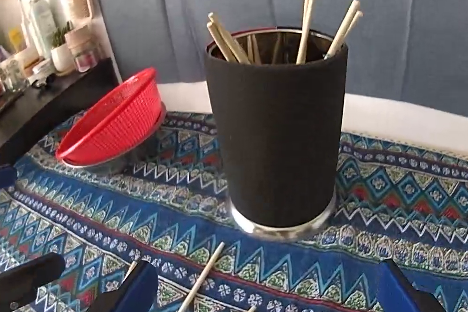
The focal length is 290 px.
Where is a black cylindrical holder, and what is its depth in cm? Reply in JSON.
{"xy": [277, 115], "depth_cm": 18.1}
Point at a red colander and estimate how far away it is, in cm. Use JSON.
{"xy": [126, 115], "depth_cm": 29.4}
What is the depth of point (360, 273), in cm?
23.3
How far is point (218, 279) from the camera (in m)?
0.241
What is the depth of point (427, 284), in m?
0.214
